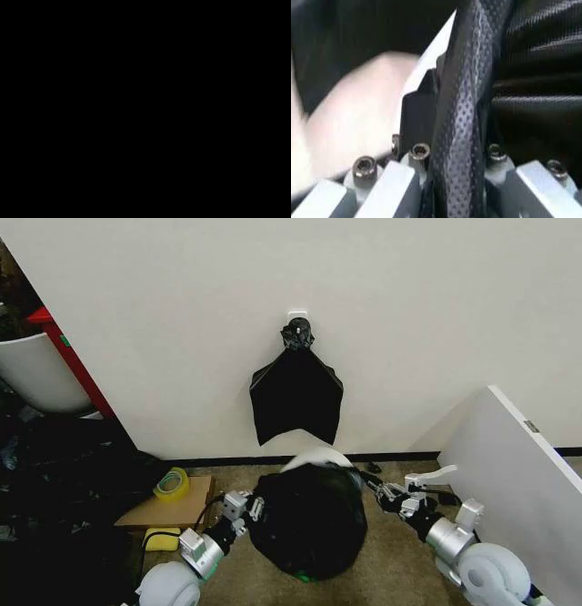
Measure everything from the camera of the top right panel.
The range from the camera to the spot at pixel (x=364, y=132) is 0.47 meters.
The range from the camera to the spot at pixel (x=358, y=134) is 0.47 meters.
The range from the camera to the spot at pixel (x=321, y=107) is 0.40 meters.
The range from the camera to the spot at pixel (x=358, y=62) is 0.39 meters.
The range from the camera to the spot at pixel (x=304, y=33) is 0.29 meters.
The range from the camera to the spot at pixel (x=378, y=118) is 0.48 meters.
